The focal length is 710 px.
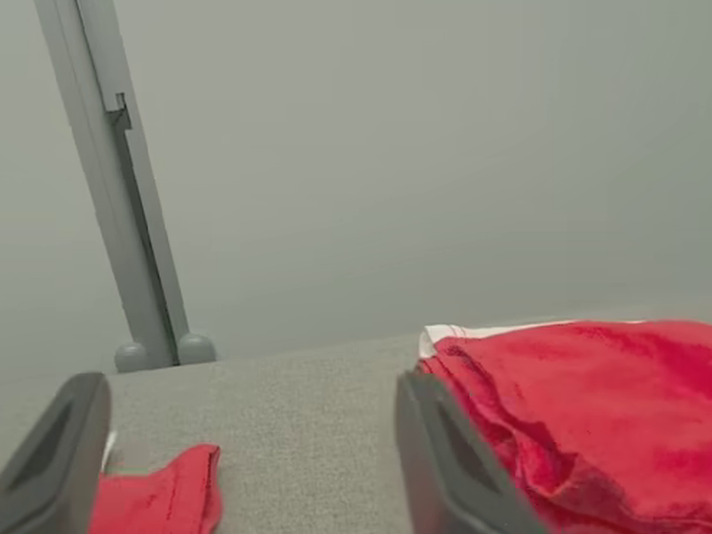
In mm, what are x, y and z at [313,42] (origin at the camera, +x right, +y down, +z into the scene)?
(-41, -204, 670)

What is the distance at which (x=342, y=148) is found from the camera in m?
0.710

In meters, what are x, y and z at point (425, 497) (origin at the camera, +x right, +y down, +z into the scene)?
(0.008, 0.028, 0.088)

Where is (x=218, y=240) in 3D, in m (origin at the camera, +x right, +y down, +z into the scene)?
(-0.143, -0.028, 0.732)

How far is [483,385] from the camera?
0.283 meters

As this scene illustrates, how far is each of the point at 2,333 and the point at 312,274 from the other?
35.0cm

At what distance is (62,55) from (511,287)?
19.95 inches

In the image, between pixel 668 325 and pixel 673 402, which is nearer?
pixel 673 402

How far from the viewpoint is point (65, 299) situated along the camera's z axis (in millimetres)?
732

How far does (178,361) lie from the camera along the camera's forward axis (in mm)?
792

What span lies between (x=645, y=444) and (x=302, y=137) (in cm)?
50.3

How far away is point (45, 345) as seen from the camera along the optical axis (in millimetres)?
748

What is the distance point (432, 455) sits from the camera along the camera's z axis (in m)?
0.089

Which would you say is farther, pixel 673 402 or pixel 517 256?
pixel 517 256

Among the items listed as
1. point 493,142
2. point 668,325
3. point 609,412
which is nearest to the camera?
point 609,412

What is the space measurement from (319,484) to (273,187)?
1.486ft

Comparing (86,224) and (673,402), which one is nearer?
(673,402)

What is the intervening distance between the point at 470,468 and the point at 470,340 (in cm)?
25.2

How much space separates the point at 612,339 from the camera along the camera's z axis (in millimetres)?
341

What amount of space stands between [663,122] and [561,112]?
0.319ft

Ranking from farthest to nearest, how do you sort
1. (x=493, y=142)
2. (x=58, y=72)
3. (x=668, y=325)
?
(x=493, y=142) > (x=58, y=72) > (x=668, y=325)

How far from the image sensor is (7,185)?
2.228 feet

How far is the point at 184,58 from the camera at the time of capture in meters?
0.662
